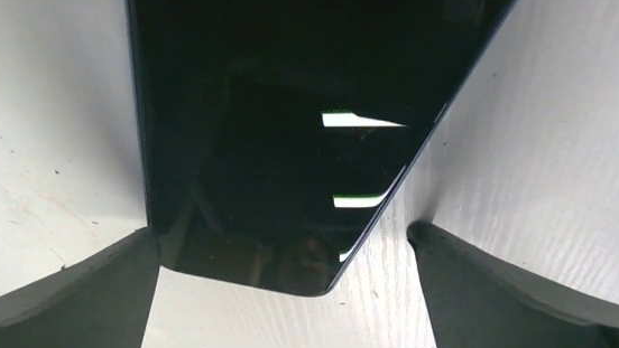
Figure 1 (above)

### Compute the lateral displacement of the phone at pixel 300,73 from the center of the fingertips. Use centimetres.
0.4 to the right

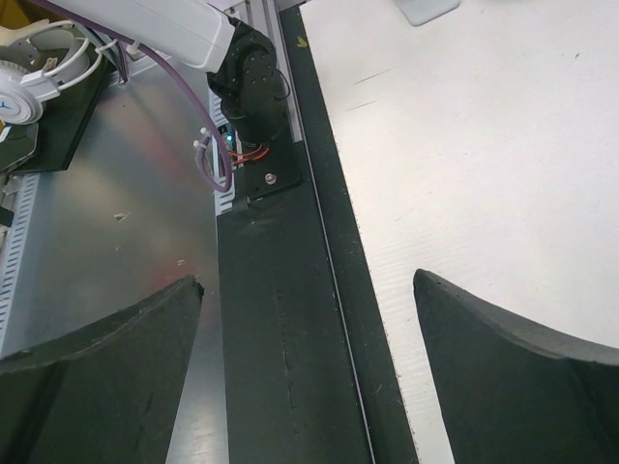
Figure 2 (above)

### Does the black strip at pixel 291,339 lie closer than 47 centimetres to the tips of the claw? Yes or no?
yes

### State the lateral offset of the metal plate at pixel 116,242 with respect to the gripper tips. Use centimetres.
26.0 to the left

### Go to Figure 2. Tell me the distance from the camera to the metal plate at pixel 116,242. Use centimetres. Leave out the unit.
50.6

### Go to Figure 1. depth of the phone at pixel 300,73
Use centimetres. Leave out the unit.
10.0

